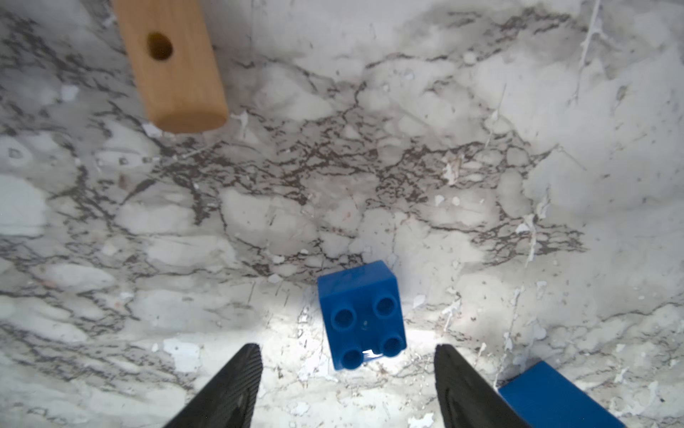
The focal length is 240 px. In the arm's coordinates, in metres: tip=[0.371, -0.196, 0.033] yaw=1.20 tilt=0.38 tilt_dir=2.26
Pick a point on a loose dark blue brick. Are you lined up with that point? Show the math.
Loose dark blue brick: at (361, 315)
Going straight down, the gripper lands at: (345, 354)
Gap right in the picture ≈ 0.006 m
Gap up in the picture ≈ 0.016 m
Picture right, in the arm's axes = (cos(yaw), sin(yaw)) = (cos(1.20), sin(1.20)) = (0.362, 0.932)
Picture up, in the arm's axes = (-sin(yaw), cos(yaw)) = (-0.932, 0.362)
Move = gap right · picture right + gap up · picture up = 0.006 · (0.362, 0.932) + 0.016 · (-0.932, 0.362) = (-0.013, 0.011) m
Target = tip + move = (0.371, -0.196) + (-0.013, 0.011) = (0.358, -0.185) m
Distance to move = √((-0.013)² + 0.011²) = 0.017 m
Lined up (within 0.02 m)? 0.017 < 0.02, so yes
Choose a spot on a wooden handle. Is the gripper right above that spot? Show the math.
Wooden handle: at (172, 62)
Going straight down, the gripper lands at: (345, 354)
Gap right in the picture ≈ -0.051 m
Gap up in the picture ≈ 0.094 m
Picture right, in the arm's axes = (cos(yaw), sin(yaw)) = (cos(1.20), sin(1.20)) = (0.362, 0.932)
Picture up, in the arm's axes = (-sin(yaw), cos(yaw)) = (-0.932, 0.362)
Move = gap right · picture right + gap up · picture up = -0.051 · (0.362, 0.932) + 0.094 · (-0.932, 0.362) = (-0.106, -0.014) m
Target = tip + move = (0.371, -0.196) + (-0.106, -0.014) = (0.265, -0.210) m
Distance to move = √((-0.106)² + (-0.014)²) = 0.107 m
Lined up (within 0.02 m)? 0.107 ≥ 0.02, so no
